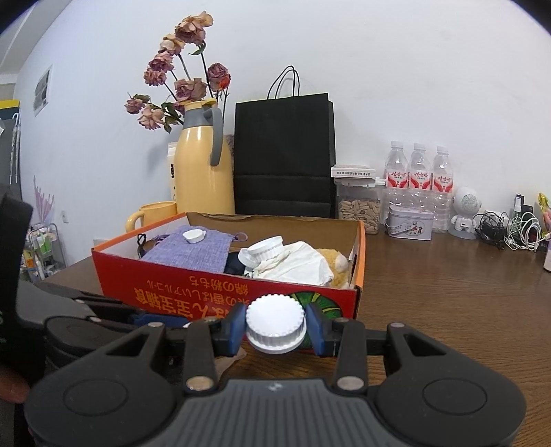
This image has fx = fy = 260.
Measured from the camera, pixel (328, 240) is 16.0 inches away.
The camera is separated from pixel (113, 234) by 42.1 inches.
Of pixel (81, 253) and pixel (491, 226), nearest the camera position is pixel (491, 226).
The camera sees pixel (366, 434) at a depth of 1.5 inches.
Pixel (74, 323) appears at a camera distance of 4.1 inches.
